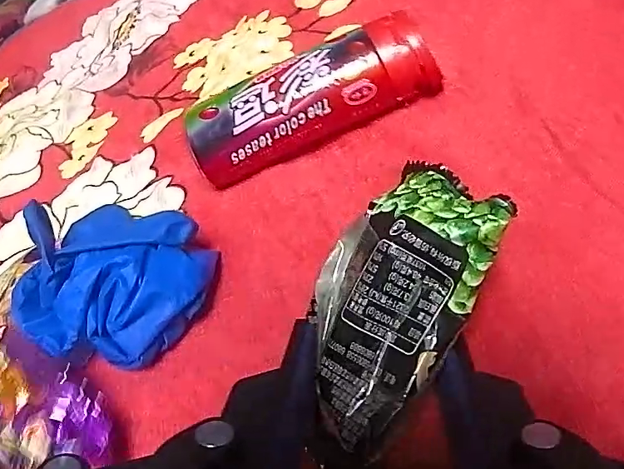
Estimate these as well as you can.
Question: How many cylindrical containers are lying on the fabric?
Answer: There is one cylindrical container.

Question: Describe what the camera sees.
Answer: The gripper is at the bottom of the view with a black and green snack packet between its jaws, above a red fabric with a floral pattern. A red and dark cylindrical container lies on its side near the top, and a crumpled blue cloth or bag is on the left. Some shiny purple and gold wrapping is in the lower left corner.

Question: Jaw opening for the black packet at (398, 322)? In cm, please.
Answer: 3 centimetres.

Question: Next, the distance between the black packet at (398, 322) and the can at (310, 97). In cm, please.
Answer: 9 centimetres.

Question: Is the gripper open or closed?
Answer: The gripper is partly open, with its jaws on either side of a packet.

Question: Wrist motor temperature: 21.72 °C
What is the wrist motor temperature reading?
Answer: 21.72 °C

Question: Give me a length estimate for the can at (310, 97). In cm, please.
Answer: 9 centimetres.

